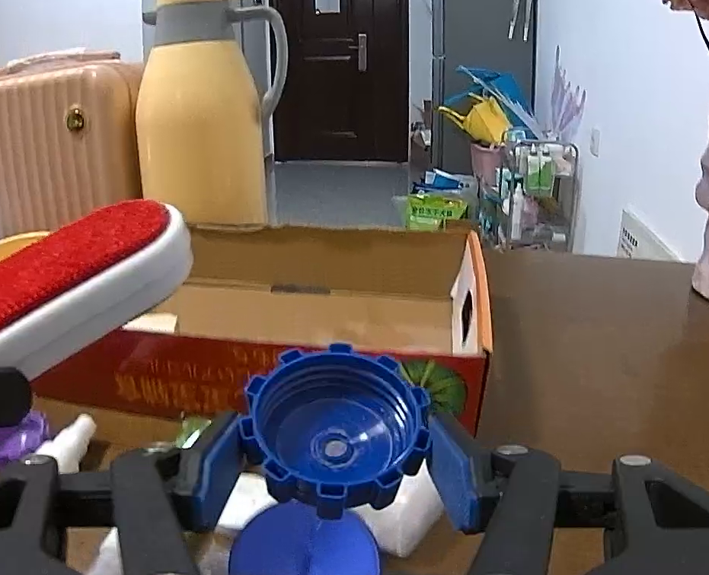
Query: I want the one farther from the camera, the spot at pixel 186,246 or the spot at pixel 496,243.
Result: spot at pixel 496,243
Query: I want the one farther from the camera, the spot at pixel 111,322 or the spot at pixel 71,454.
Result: spot at pixel 71,454
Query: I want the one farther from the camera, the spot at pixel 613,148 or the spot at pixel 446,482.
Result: spot at pixel 613,148
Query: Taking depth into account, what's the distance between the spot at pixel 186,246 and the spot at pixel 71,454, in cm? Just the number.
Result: 18.2
